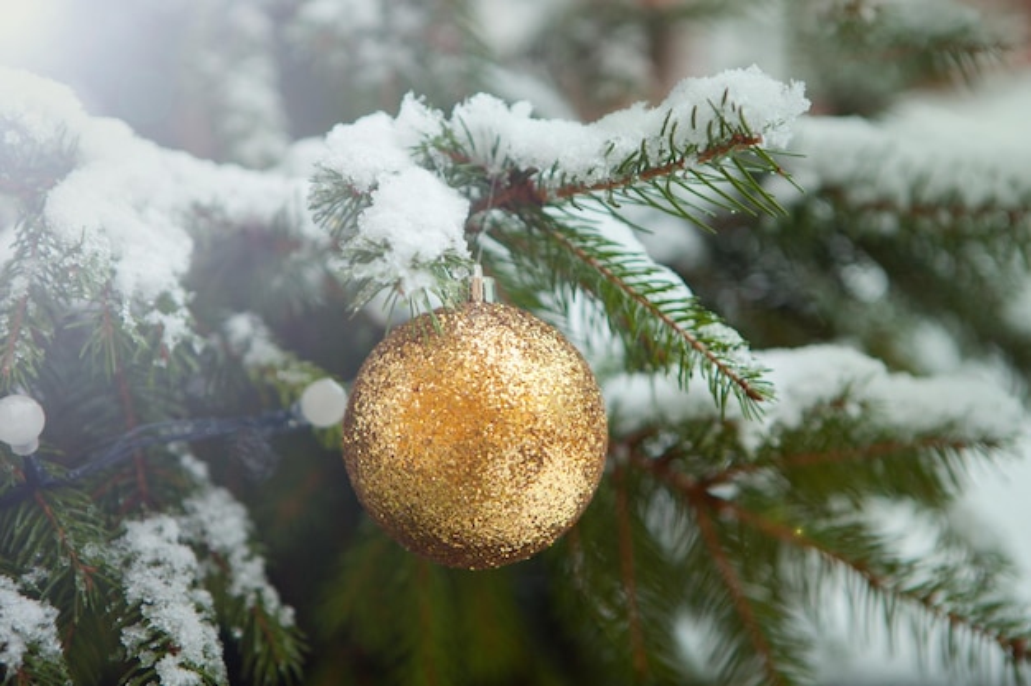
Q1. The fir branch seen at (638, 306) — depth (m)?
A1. About 0.291m.

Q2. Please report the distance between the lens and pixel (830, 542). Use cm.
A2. About 35.9cm.

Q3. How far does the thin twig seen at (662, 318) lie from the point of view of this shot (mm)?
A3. About 283mm.

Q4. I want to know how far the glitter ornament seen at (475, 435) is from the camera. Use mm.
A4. About 262mm.

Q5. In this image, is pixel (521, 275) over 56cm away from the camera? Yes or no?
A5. No.

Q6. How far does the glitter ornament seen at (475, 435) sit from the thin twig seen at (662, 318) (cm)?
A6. About 6.3cm.

